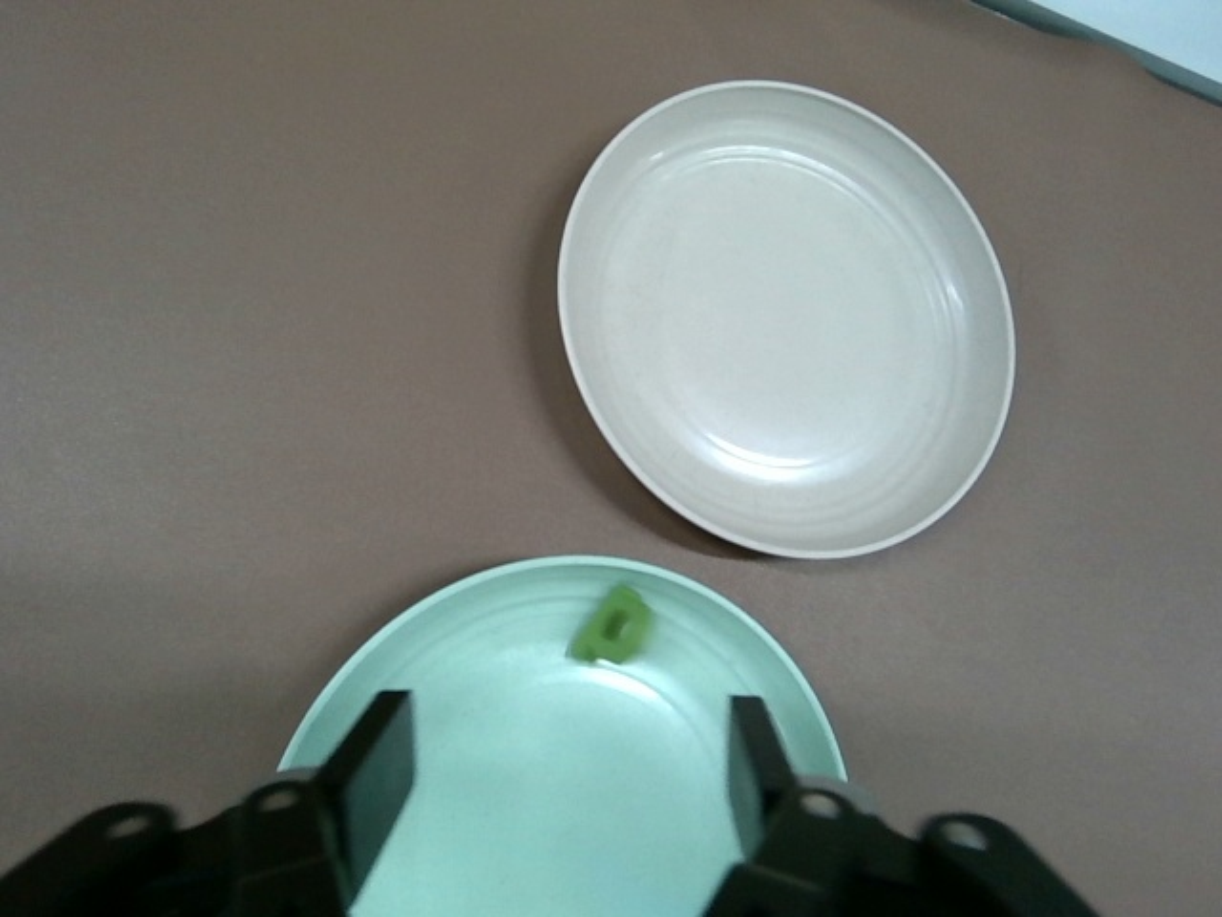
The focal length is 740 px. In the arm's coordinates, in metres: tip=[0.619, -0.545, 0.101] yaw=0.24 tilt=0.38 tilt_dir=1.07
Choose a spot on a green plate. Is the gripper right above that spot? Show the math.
Green plate: at (480, 612)
Spot straight below the gripper: (516, 696)
Offset right in the image: about -0.014 m
Offset up in the image: about 0.030 m
Image right, in the arm's axes = (cos(yaw), sin(yaw)) = (cos(0.24), sin(0.24)) = (0.971, 0.238)
Image up, in the arm's axes = (-sin(yaw), cos(yaw)) = (-0.238, 0.971)
Move = offset right * image right + offset up * image up = -0.014 * (0.971, 0.238) + 0.030 * (-0.238, 0.971) = (-0.021, 0.026) m
Target = tip + move = (0.619, -0.545) + (-0.021, 0.026) = (0.598, -0.519) m
Distance to move = sqrt((-0.021)^2 + 0.026^2) = 0.033 m
Lined up (within 0.02 m)? 0.033 >= 0.02, so no
